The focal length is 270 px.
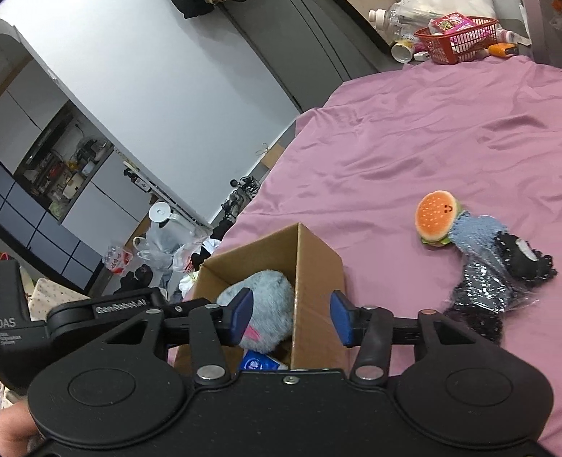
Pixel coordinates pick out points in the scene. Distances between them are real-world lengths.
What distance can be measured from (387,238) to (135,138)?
1210 mm

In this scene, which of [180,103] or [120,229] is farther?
[120,229]

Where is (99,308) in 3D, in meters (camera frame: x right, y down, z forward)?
(-0.118, 0.052, 0.141)

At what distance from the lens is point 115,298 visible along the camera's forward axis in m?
0.15

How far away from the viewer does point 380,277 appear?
10.46 inches

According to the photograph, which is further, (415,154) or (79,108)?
(79,108)

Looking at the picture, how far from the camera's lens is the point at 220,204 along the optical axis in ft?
4.69

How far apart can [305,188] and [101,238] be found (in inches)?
90.89

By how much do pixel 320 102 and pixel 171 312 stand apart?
1.53 meters

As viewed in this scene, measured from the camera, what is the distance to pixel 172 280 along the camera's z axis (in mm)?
1424

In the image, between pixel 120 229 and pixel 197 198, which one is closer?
pixel 197 198

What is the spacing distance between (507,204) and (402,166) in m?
0.15

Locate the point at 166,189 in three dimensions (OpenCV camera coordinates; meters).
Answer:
(-0.595, -0.203, 1.305)

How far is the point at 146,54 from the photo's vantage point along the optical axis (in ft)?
3.22

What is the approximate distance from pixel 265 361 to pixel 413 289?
0.16m

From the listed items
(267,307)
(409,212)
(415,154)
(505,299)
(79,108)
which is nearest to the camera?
(505,299)

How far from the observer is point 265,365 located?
25.0 cm

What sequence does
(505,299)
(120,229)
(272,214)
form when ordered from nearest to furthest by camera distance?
(505,299), (272,214), (120,229)

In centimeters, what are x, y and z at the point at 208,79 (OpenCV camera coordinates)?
(-38.2, -77.4, 121.8)

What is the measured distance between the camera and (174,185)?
49.64 inches

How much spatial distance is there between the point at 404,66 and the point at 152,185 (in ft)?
4.52

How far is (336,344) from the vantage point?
0.21 m

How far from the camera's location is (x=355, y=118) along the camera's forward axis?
0.45 metres
